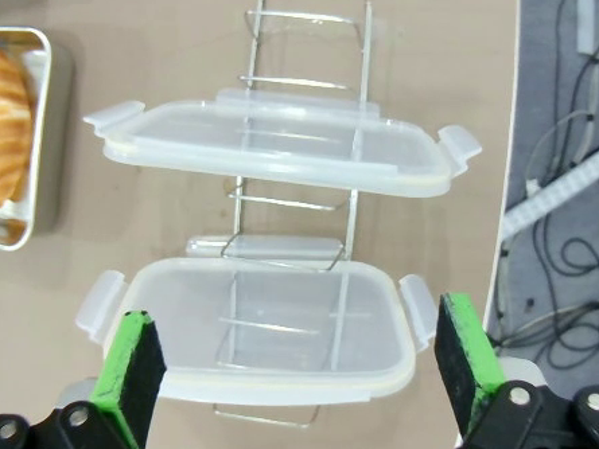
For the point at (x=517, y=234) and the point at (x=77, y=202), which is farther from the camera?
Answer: point at (x=517, y=234)
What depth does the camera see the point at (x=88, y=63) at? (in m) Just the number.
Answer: 0.382
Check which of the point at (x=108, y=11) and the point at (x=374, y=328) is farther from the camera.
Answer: point at (x=108, y=11)
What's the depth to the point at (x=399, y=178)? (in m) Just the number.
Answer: 0.216
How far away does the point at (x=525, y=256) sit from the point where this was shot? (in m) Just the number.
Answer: 1.244
